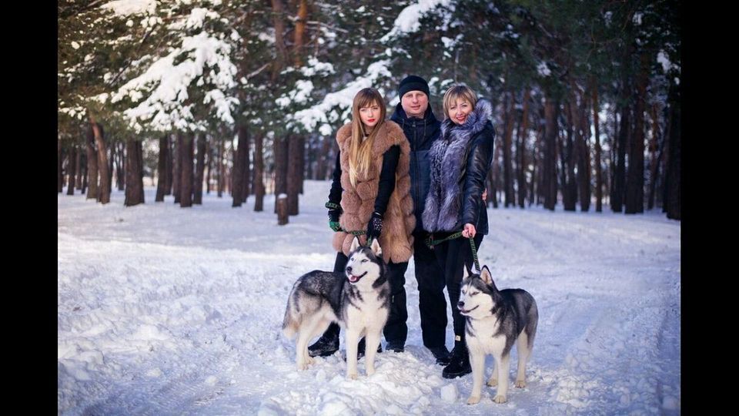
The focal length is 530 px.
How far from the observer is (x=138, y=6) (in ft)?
21.7

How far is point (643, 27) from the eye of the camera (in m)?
7.79

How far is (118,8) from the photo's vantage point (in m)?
6.57

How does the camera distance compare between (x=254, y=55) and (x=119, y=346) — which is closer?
(x=119, y=346)

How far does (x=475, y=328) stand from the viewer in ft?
12.2

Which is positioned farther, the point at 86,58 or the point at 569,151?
the point at 569,151

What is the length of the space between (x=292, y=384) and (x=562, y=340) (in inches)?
110

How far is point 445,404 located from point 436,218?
59.6 inches

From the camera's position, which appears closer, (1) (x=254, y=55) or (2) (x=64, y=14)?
(2) (x=64, y=14)

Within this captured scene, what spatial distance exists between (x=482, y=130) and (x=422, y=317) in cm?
178

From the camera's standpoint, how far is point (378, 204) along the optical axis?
4492mm

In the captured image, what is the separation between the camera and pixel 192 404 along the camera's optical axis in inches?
141

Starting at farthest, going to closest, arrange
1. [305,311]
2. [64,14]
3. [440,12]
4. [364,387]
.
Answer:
[440,12]
[64,14]
[305,311]
[364,387]

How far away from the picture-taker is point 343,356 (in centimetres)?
470

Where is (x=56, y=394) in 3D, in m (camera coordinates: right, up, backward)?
(-1.75, -1.04, -2.98)

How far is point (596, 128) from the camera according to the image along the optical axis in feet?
77.8

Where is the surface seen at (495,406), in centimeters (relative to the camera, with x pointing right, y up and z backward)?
(86, -135, -365)

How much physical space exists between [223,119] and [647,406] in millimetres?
11672

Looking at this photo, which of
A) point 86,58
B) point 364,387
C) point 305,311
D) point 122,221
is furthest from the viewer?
point 122,221

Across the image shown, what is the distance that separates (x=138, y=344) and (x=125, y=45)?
5.12 m

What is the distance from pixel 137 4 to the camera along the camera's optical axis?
652 cm

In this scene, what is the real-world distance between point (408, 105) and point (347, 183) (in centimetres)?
92

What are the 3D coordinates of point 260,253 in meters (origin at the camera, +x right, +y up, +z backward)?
(-2.27, -0.95, -11.12)
